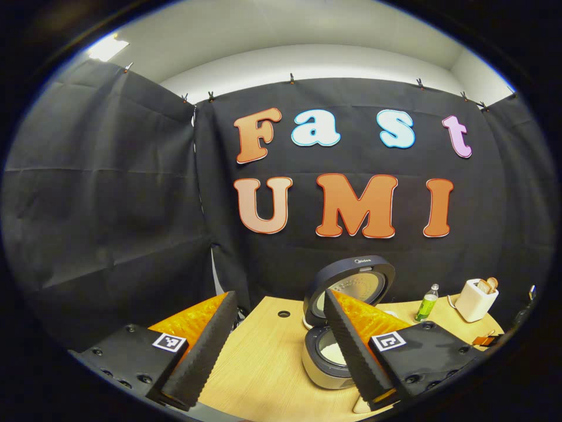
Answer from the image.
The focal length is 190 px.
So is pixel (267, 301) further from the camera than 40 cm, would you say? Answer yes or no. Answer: yes
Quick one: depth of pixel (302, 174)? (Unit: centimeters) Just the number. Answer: 86.7
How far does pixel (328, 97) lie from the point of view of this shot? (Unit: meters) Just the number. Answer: 0.791
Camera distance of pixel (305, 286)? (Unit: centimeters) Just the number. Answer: 92.0
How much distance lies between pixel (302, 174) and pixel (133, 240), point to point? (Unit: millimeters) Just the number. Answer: 834
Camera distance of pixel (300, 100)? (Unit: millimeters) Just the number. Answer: 838
